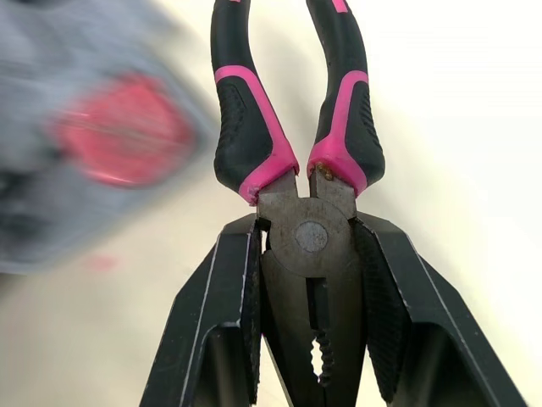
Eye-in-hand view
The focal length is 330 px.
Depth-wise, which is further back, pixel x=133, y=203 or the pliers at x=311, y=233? pixel x=133, y=203
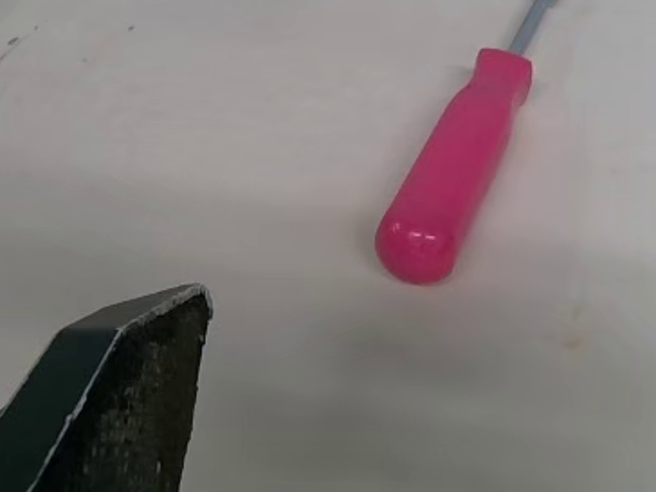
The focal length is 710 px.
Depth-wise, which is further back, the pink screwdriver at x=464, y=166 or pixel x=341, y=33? pixel x=341, y=33
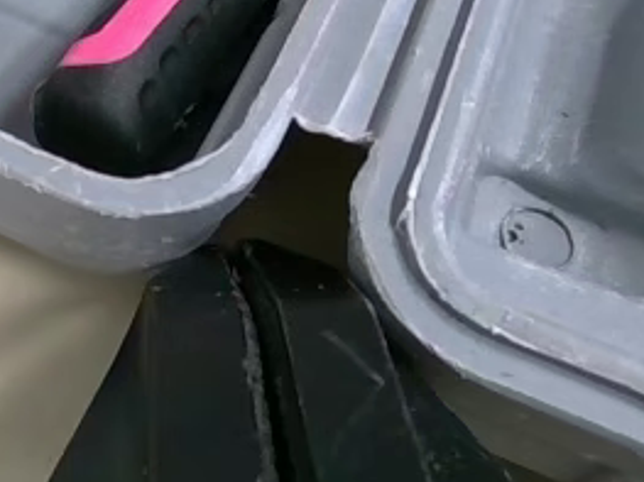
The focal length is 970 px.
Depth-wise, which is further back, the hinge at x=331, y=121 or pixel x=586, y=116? pixel x=586, y=116
